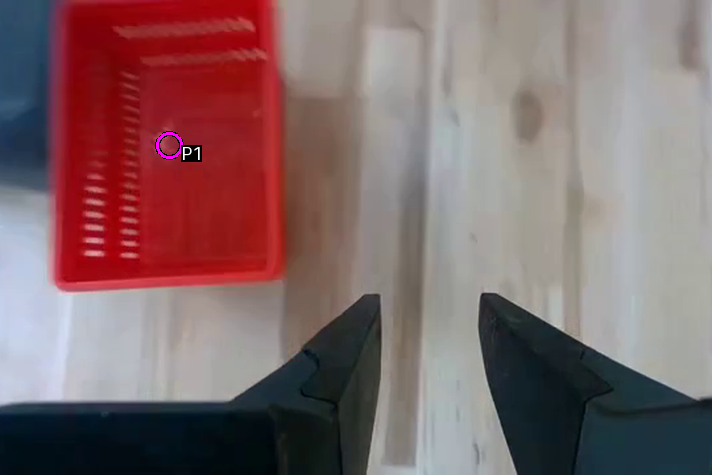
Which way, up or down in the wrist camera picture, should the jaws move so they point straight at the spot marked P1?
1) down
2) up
2) up
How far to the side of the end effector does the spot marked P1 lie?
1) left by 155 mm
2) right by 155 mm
1) left by 155 mm
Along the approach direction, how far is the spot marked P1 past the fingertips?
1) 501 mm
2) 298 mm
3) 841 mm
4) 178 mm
4) 178 mm
